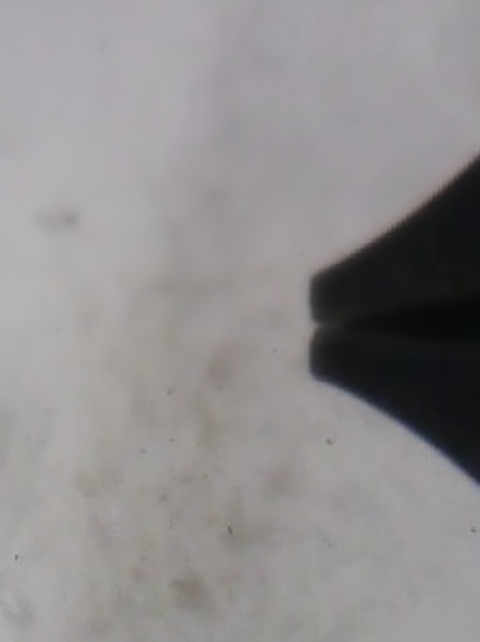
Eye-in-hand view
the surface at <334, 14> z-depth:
0.29 meters
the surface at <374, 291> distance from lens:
0.10 meters
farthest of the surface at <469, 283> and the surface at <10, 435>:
the surface at <10, 435>
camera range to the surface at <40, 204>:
0.40 meters
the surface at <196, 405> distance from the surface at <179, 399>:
0.01 meters
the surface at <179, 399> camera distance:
0.34 meters
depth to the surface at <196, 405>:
0.33 meters
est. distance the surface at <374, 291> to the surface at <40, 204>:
0.32 meters
